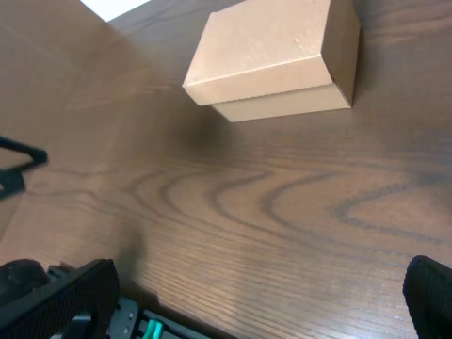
pre-approach gripper alignment for the box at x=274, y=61 (millimeters; positive means right and up) = +16, +39
fingertips to the box along approach axis (millimeters) = 275
